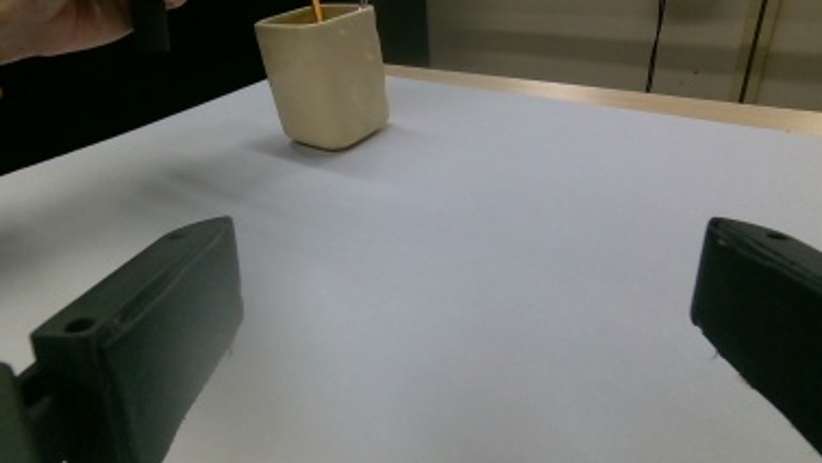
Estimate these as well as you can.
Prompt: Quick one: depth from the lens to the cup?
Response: 0.380 m

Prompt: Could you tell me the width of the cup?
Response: 0.099 m

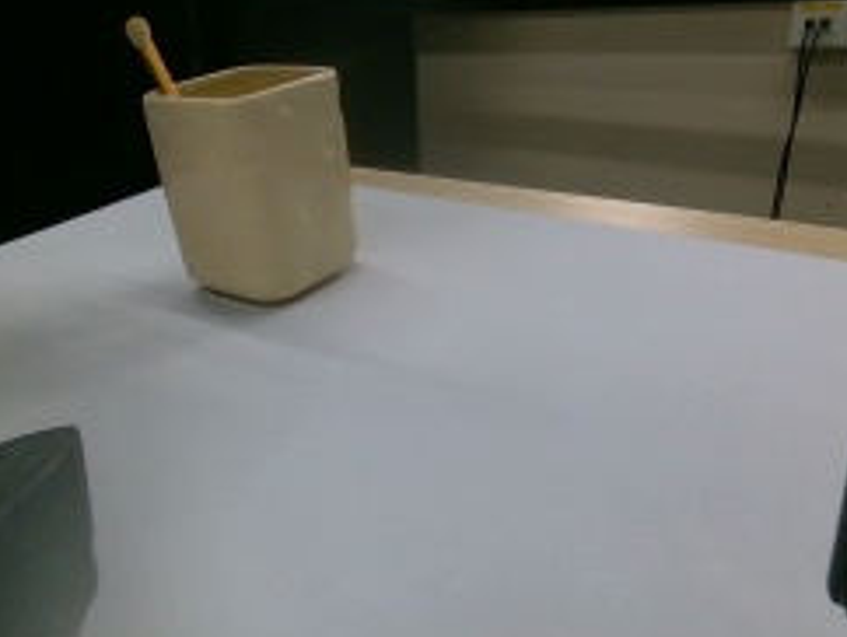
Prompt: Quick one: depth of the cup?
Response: 0.376 m

